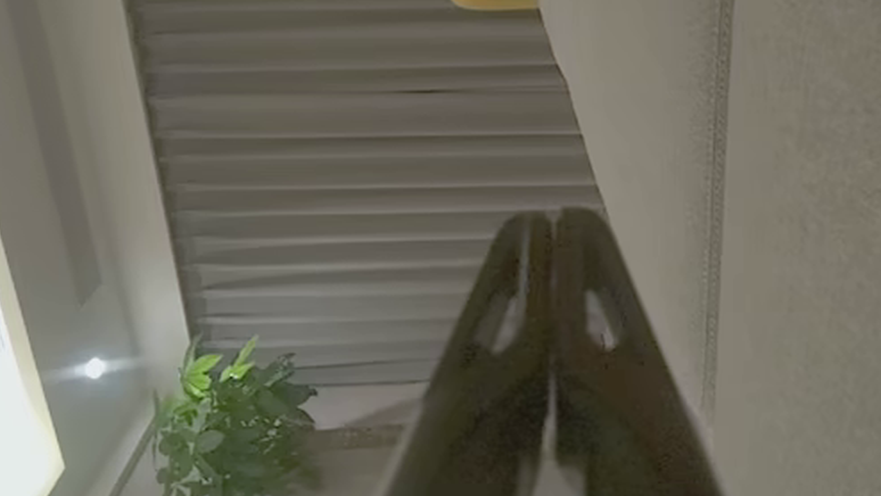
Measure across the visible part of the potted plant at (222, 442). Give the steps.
Actual span ≈ 67.9 cm
Edge pixels: (163, 494), (293, 382)
Span in pixels = √((293 − 163)² + (494 − 382)²) = 172 px
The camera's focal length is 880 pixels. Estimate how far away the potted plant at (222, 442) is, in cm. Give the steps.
Depth = focal length × actual span ÷ span in pixels = 880 × 67.9 ÷ 172 = 347.4 cm
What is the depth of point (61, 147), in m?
3.71
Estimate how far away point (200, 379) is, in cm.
369.0
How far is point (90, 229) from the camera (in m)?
3.92
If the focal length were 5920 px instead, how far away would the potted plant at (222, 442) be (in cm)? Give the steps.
Depth = focal length × actual span ÷ span in pixels = 5920 × 67.9 ÷ 172 = 2337.0 cm
